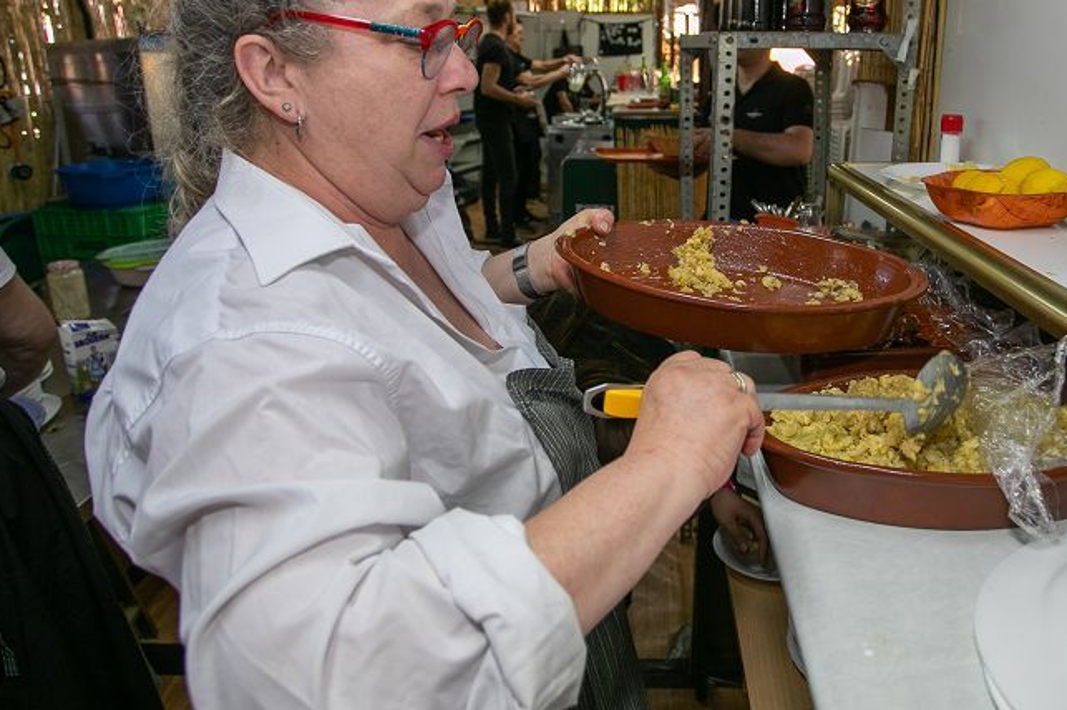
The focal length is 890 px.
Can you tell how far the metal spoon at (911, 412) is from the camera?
31.7 in
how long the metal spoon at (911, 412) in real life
13.5 in
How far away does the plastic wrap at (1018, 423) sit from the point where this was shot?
31.3 in
